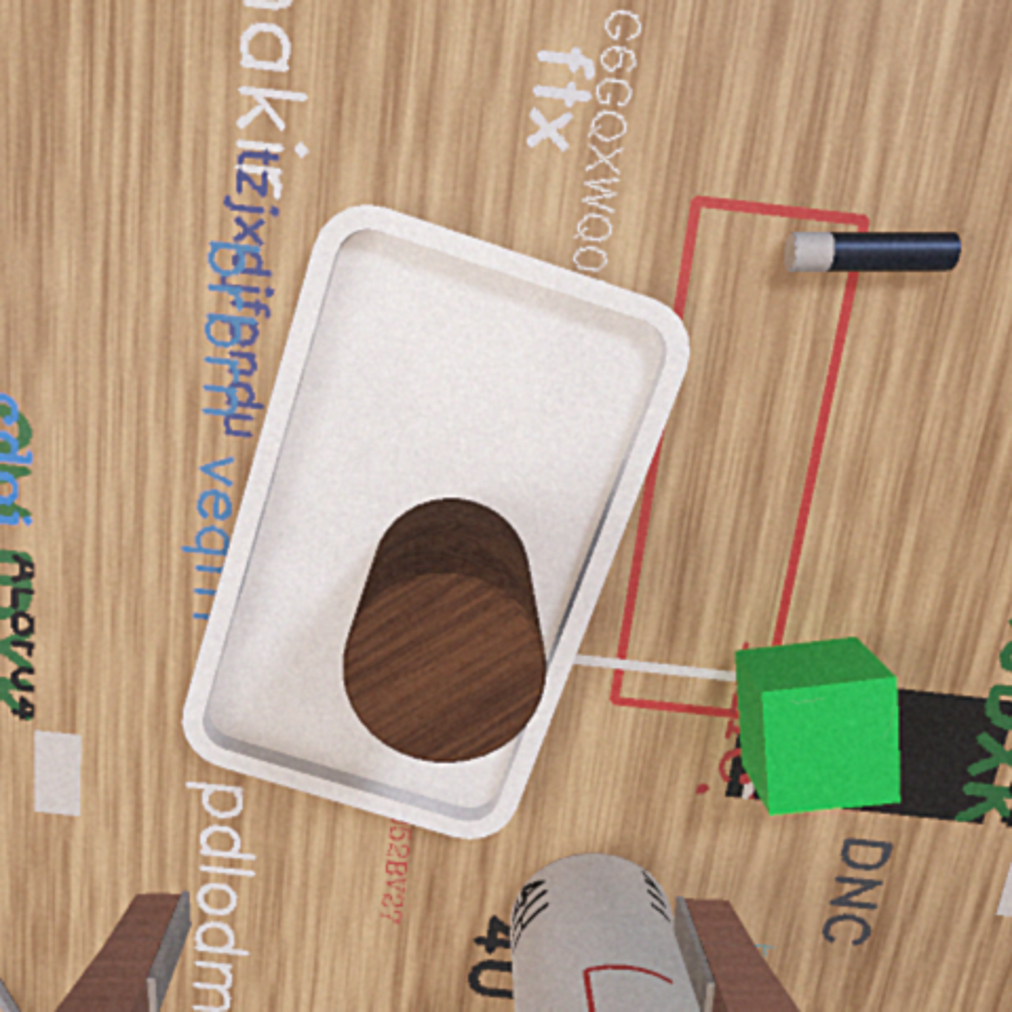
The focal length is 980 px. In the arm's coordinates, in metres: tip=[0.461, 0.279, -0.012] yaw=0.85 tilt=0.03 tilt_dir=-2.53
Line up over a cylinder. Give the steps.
Cylinder: at (445, 635)
Spot straight below the gripper: (448, 664)
Offset right in the image ≈ 0.000 m
Offset up in the image ≈ 0.006 m
Image right, in the arm's axes = (cos(yaw), sin(yaw)) = (cos(0.85), sin(0.85)) = (0.660, 0.751)
Image up, in the arm's axes = (-sin(yaw), cos(yaw)) = (-0.751, 0.660)
Move = offset right × image right + offset up × image up = 0.000 × (0.660, 0.751) + 0.006 × (-0.751, 0.660) = (-0.005, 0.004) m
Goal = tip + move = (0.461, 0.279) + (-0.005, 0.004) = (0.456, 0.283) m
Length of the move = √((-0.005)² + 0.004²) = 0.006 m
Already lined up (within 0.02 m)? 0.006 < 0.02, so yes
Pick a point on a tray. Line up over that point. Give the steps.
Tray: at (397, 429)
Spot straight below the gripper: (448, 664)
Offset right in the image ≈ -0.017 m
Offset up in the image ≈ 0.041 m
Image right, in the arm's axes = (cos(yaw), sin(yaw)) = (cos(0.85), sin(0.85)) = (0.660, 0.751)
Image up, in the arm's axes = (-sin(yaw), cos(yaw)) = (-0.751, 0.660)
Move = offset right × image right + offset up × image up = -0.017 × (0.660, 0.751) + 0.041 × (-0.751, 0.660) = (-0.042, 0.014) m
Goal = tip + move = (0.461, 0.279) + (-0.042, 0.014) = (0.419, 0.293) m
Length of the move = √((-0.042)² + 0.014²) = 0.044 m
Already lined up (within 0.02 m)? 0.044 ≥ 0.02, so no
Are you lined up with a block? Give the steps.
Block: at (819, 726)
Spot straight below the gripper: (448, 664)
Offset right in the image ≈ 0.104 m
Offset up in the image ≈ -0.036 m
Image right, in the arm's axes = (cos(yaw), sin(yaw)) = (cos(0.85), sin(0.85)) = (0.660, 0.751)
Image up, in the arm's axes = (-sin(yaw), cos(yaw)) = (-0.751, 0.660)
Move = offset right × image right + offset up × image up = 0.104 × (0.660, 0.751) + (-0.036) × (-0.751, 0.660) = (0.096, 0.054) m
Goal = tip + move = (0.461, 0.279) + (0.096, 0.054) = (0.557, 0.333) m
Length of the move = √(0.096² + 0.054²) = 0.110 m
Lined up (within 0.02 m)? 0.110 ≥ 0.02, so no
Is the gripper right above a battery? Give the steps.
Battery: at (871, 251)
Spot straight below the gripper: (448, 664)
Offset right in the image ≈ 0.110 m
Offset up in the image ≈ 0.093 m
Image right, in the arm's axes = (cos(yaw), sin(yaw)) = (cos(0.85), sin(0.85)) = (0.660, 0.751)
Image up, in the arm's axes = (-sin(yaw), cos(yaw)) = (-0.751, 0.660)
Move = offset right × image right + offset up × image up = 0.110 × (0.660, 0.751) + 0.093 × (-0.751, 0.660) = (0.003, 0.144) m
Goal = tip + move = (0.461, 0.279) + (0.003, 0.144) = (0.464, 0.423) m
Length of the move = √(0.003² + 0.144²) = 0.144 m
Lined up (within 0.02 m)? 0.144 ≥ 0.02, so no
